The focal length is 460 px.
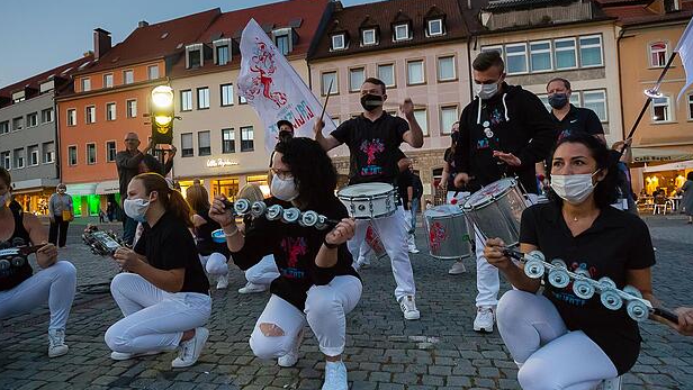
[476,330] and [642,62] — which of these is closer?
[476,330]

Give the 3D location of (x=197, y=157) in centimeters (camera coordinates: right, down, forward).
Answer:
(-1150, -285, 3461)

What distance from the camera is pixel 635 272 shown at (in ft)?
7.83

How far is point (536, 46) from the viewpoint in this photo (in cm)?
2881

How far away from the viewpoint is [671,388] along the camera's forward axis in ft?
9.22

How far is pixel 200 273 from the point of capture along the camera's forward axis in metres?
3.55

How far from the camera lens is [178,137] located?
35.1m

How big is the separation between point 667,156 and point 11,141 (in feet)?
175

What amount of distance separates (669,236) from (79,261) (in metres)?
14.6

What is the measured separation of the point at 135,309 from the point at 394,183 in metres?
2.65

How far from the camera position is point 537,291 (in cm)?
259

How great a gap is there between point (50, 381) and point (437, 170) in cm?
2835

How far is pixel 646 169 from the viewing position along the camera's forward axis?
24320mm

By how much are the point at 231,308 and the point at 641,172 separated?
2923cm

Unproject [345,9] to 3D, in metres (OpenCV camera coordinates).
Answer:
(-0.11, -14.33, 35.64)

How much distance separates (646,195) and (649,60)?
7.89 meters

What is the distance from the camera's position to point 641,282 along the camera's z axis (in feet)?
7.77

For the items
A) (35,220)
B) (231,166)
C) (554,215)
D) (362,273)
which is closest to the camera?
(554,215)

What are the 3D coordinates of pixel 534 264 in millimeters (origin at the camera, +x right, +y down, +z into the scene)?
(908, 339, 2276)

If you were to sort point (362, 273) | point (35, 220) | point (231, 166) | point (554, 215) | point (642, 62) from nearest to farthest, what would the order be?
point (554, 215) < point (35, 220) < point (362, 273) < point (642, 62) < point (231, 166)

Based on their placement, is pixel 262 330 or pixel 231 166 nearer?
pixel 262 330

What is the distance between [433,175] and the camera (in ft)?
99.5
